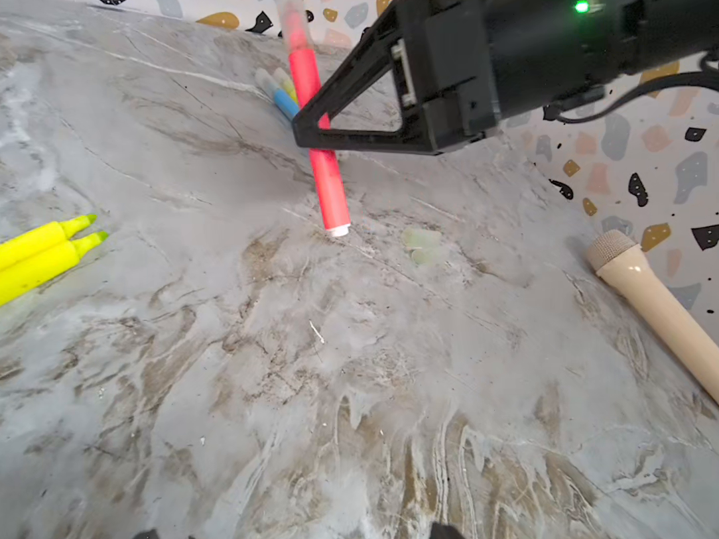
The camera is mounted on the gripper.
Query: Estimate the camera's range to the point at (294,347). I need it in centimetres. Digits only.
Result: 29.8
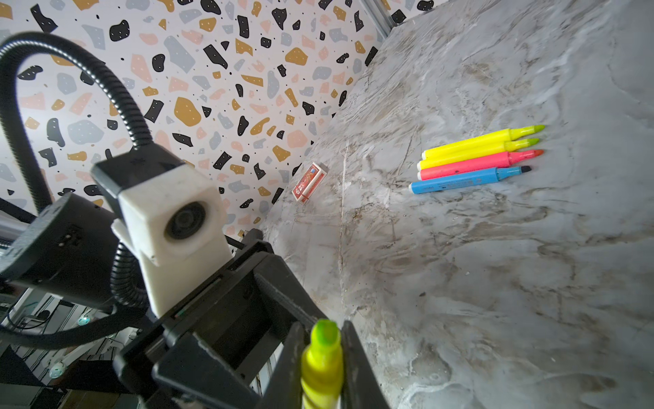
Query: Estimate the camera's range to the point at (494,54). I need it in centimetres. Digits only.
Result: 33.1
